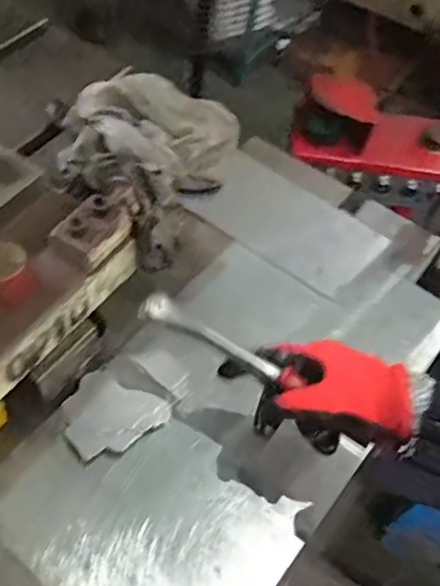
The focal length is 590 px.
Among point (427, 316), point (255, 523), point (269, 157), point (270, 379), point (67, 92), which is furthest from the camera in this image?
point (67, 92)

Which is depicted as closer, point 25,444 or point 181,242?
point 25,444

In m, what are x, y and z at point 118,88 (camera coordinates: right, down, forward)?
(-0.128, -0.256, 0.742)

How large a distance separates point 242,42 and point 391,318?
2.32 m

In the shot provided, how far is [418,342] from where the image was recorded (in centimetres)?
66.7

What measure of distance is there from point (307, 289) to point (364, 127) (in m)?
0.56

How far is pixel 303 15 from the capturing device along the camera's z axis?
270.8 cm

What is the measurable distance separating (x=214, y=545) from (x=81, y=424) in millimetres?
164

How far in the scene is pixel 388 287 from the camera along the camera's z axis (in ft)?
2.34

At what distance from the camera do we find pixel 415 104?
2611mm

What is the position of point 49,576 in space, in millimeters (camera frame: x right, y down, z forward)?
(-147, 245, 496)

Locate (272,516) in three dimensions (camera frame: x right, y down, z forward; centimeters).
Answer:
(4.8, 20.7, 54.8)

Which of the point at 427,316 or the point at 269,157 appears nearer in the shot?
the point at 427,316

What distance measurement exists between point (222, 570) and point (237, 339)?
239 mm

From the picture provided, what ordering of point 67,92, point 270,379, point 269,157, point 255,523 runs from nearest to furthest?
point 270,379 → point 255,523 → point 269,157 → point 67,92

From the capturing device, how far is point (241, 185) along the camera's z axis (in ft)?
2.50

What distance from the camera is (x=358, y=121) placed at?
1126mm

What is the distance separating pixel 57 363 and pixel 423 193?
940mm

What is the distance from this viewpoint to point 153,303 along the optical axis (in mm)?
492

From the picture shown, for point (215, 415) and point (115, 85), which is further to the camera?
point (115, 85)

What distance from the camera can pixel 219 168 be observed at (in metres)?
0.77

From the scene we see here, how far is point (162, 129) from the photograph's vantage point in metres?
0.76

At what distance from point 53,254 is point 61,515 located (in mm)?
237
